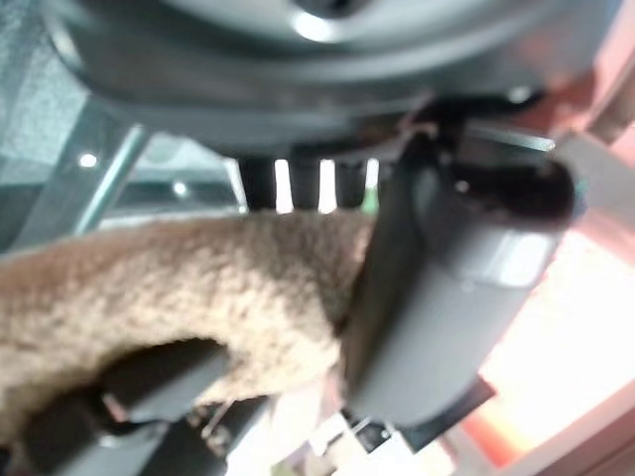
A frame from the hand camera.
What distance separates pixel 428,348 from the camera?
6.7 cm
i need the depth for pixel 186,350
8.3 cm
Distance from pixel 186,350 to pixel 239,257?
3.0 cm
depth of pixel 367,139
6.9 cm
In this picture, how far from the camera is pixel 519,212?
5.0 cm
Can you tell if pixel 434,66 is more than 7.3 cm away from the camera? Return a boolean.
False
